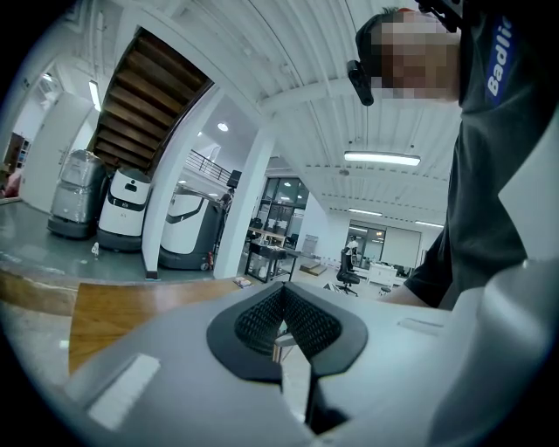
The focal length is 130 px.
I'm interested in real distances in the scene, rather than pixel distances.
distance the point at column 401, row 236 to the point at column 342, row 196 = 3.0 m
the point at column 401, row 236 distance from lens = 4.1 m
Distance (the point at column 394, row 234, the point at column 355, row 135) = 4.6 m
